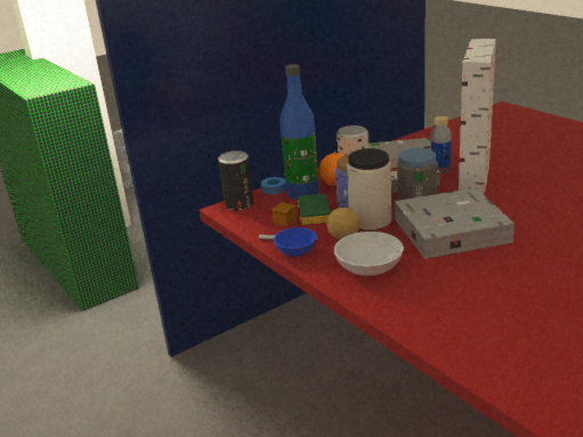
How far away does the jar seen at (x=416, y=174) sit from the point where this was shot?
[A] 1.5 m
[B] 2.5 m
[A] 1.5 m
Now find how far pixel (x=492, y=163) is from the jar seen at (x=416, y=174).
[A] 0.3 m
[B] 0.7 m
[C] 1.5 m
[A] 0.3 m
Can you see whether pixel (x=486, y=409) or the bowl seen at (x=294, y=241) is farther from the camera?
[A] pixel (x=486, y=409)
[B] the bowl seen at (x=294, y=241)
[B] the bowl seen at (x=294, y=241)
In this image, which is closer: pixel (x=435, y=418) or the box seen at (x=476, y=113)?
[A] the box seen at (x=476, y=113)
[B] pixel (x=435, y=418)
[A] the box seen at (x=476, y=113)
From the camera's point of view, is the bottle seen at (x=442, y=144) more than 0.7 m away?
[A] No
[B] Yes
[B] Yes
